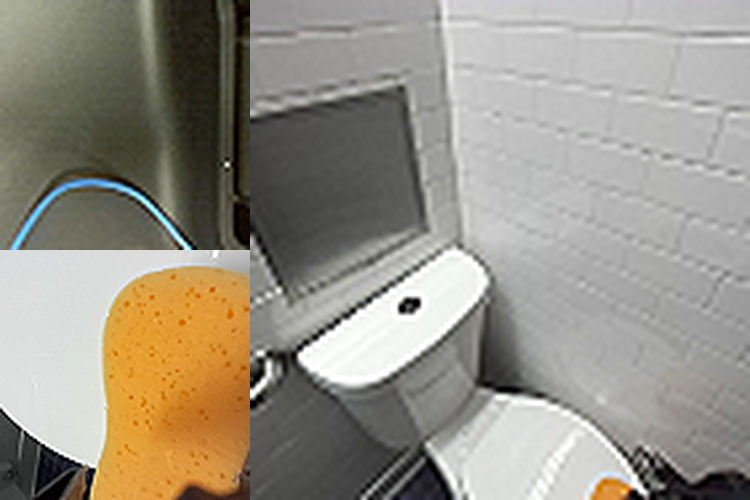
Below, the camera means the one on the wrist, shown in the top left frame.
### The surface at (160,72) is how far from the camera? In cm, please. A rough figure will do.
Roughly 24 centimeters.

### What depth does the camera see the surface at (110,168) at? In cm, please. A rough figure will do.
Roughly 25 centimeters.

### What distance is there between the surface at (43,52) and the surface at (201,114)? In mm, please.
Roughly 101 millimeters.

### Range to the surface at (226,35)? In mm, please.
Roughly 206 millimeters.

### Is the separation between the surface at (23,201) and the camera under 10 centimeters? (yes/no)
No.

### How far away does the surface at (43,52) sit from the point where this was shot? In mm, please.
Roughly 229 millimeters.

